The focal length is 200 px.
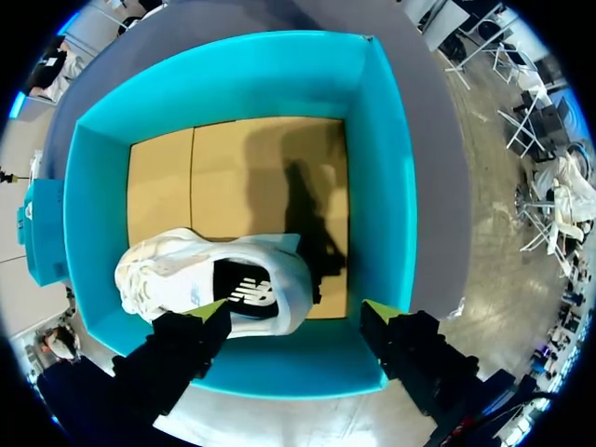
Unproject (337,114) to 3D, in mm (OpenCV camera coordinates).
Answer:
(53, -148, 222)

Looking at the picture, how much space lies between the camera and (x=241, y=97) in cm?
18.3

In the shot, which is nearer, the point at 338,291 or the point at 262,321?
the point at 262,321

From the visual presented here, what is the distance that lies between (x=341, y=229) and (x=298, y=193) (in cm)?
7.0

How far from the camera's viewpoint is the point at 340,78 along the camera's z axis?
15.2 cm

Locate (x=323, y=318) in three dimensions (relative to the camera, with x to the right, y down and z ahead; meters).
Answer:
(0.037, 0.124, 0.250)

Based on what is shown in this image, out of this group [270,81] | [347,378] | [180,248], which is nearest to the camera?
[347,378]

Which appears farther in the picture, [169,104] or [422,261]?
[422,261]

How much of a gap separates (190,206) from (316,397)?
0.881ft

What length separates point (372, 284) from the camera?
16.2cm

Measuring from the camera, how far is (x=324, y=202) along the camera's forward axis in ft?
0.794

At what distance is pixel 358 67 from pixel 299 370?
11.55 inches

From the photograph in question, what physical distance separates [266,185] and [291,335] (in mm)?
190

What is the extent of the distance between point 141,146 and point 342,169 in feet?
1.087

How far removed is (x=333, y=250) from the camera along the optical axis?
24.5 centimetres

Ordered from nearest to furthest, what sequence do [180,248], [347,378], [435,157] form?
[347,378], [180,248], [435,157]

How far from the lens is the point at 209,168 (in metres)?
0.241

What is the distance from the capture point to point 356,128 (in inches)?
7.52

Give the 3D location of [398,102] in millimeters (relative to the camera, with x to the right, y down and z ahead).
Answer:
(69, -85, 101)

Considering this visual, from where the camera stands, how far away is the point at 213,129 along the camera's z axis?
237 mm

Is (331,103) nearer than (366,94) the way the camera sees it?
No

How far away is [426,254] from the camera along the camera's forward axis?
0.816ft

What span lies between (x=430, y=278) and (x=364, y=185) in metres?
0.201
